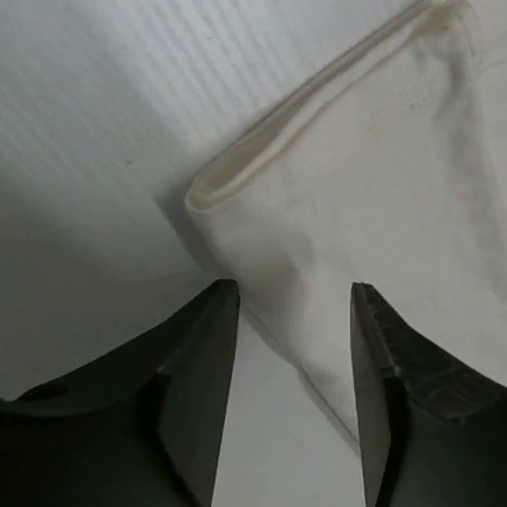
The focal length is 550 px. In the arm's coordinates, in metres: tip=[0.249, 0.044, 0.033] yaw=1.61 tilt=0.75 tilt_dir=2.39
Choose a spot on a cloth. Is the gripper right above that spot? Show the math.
Cloth: at (336, 186)
Spot straight below the gripper: (264, 273)
Gap right in the picture ≈ 0.027 m
Gap up in the picture ≈ 0.022 m
Picture right, in the arm's axes = (cos(yaw), sin(yaw)) = (cos(1.61), sin(1.61)) = (-0.039, 0.999)
Picture up, in the arm's axes = (-sin(yaw), cos(yaw)) = (-0.999, -0.039)
Move = gap right · picture right + gap up · picture up = 0.027 · (-0.039, 0.999) + 0.022 · (-0.999, -0.039) = (-0.023, 0.026) m
Goal = tip + move = (0.249, 0.044) + (-0.023, 0.026) = (0.226, 0.070) m
Distance to move = √((-0.023)² + 0.026²) = 0.035 m
Lined up (within 0.02 m)? 0.035 ≥ 0.02, so no
